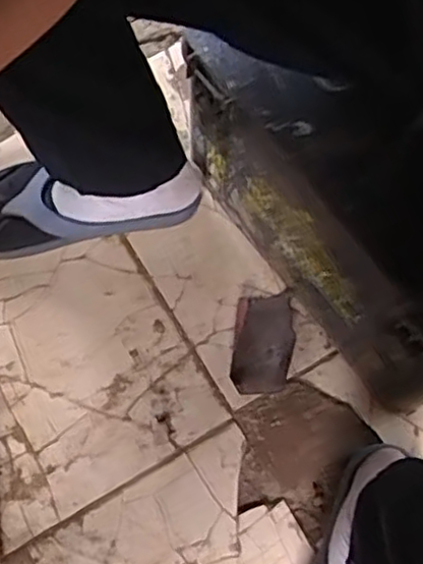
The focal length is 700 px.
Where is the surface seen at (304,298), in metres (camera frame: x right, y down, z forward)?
(0.092, 0.018, 0.694)

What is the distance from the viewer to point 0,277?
73.1 cm

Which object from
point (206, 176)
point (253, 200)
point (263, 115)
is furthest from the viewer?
point (206, 176)

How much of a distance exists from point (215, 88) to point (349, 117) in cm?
10.5

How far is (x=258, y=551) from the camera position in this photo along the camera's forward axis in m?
0.65

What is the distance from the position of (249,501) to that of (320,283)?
0.22 meters

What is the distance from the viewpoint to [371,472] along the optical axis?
0.59m

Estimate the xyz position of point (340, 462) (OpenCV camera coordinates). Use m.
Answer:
(0.128, 0.180, 0.683)

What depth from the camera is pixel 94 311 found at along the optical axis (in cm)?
71.8

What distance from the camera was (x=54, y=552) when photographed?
25.25 inches

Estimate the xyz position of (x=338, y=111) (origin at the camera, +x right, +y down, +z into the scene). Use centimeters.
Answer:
(9.7, -12.9, 54.9)

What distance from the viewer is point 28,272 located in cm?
73.3

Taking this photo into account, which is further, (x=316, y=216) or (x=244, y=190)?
(x=244, y=190)

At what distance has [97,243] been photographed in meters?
0.73

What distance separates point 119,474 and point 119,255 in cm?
22.6

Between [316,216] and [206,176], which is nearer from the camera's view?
[316,216]

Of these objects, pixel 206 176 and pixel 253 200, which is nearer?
pixel 253 200

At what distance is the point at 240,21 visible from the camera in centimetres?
47.0

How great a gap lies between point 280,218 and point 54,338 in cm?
26.2

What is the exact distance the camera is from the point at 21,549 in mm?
641

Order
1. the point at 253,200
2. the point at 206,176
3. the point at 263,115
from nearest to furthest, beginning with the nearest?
the point at 263,115 < the point at 253,200 < the point at 206,176

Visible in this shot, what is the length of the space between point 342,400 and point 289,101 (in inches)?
11.92

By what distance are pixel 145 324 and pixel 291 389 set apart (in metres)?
0.16
